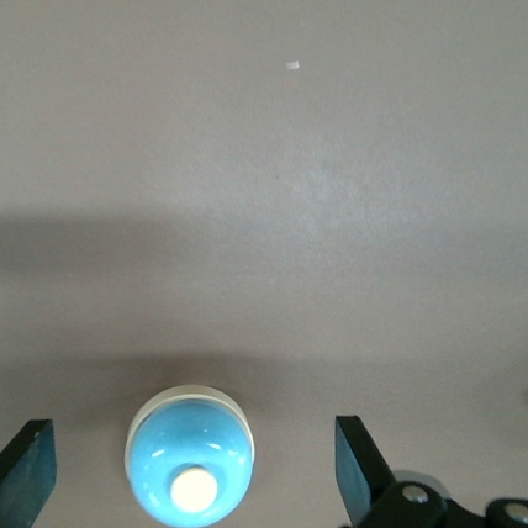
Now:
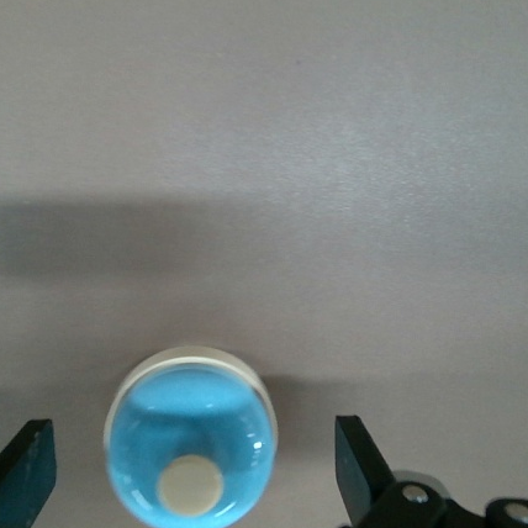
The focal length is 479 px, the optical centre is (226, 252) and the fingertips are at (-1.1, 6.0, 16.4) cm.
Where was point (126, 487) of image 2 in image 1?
[144, 492]
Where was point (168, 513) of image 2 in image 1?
[175, 510]
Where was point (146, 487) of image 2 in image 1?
[159, 491]
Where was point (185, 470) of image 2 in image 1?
[189, 476]
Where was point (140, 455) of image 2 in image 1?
[155, 467]
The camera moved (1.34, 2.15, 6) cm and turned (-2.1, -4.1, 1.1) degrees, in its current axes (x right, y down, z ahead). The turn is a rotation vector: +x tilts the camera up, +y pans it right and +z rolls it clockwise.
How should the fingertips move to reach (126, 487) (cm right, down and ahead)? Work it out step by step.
In image 1: (144, 492)
Lens distortion: small
Corrected for the turn = (144, 492) rotated by (2.1, 4.1, -1.1) degrees = (184, 470)
Parallax in x = 184 − 126 = 58 px
Pixels from centre = 184 − 226 = -42 px
Depth = (focal length × move right − pixels from centre × move ahead) ÷ parallax = (479 × 1.34 − (-42) × 6) ÷ 58 = (641.86 − (-252)) ÷ 58 = 893.86 ÷ 58 = 15.4 cm
Right of the camera = (x − centre x) × depth ÷ focal length = (126 − 226) × 15.4 ÷ 479 = -3.2 cm
Down from the camera = (y − centre y) × depth ÷ focal length = (487 − 252) × 15.4 ÷ 479 = 7.6 cm
From the fingertips = (right, down, depth) − fingertips = (-3.2, 7.6, 15.4) − (-1.1, 6.0, 16.4) = (-2.1, 1.6, -1.0) cm
Between the fingers? maybe
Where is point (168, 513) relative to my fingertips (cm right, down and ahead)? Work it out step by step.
In image 1: (175, 510)
Lens distortion: small
Corrected for the turn = (175, 510) rotated by (2.1, 4.1, -1.1) degrees = (215, 487)
Parallax in x = 215 − 168 = 47 px
Pixels from centre = 215 − 226 = -11 px
Depth = (focal length × move right − pixels from centre × move ahead) ÷ parallax = (479 × 1.34 − (-11) × 6) ÷ 47 = (641.86 − (-66)) ÷ 47 = 707.86 ÷ 47 = 15.1 cm
Right of the camera = (x − centre x) × depth ÷ focal length = (168 − 226) × 15.1 ÷ 479 = -1.8 cm
Down from the camera = (y − centre y) × depth ÷ focal length = (513 − 252) × 15.1 ÷ 479 = 8.2 cm
From the fingertips = (right, down, depth) − fingertips = (-1.8, 8.2, 15.1) − (-1.1, 6.0, 16.4) = (-0.7, 2.2, -1.3) cm
Between the fingers? no
